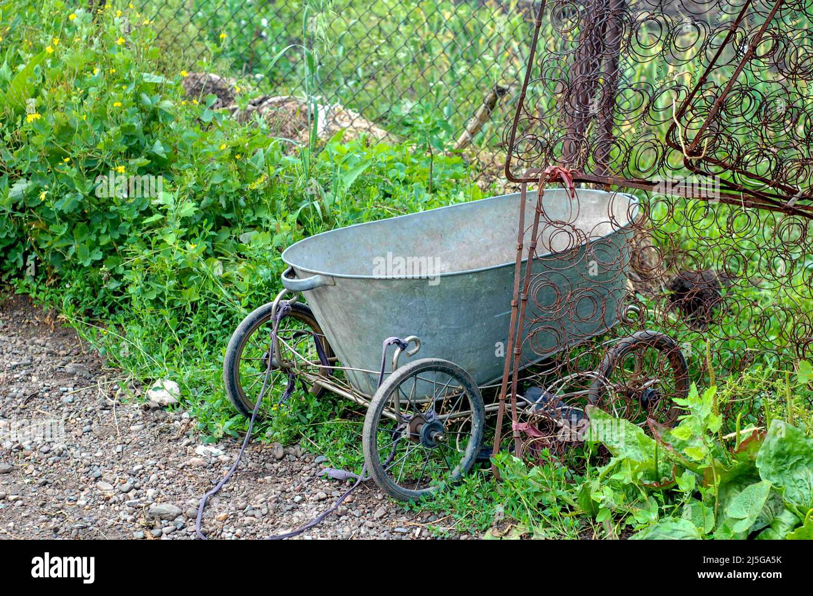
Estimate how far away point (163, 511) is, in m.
2.51
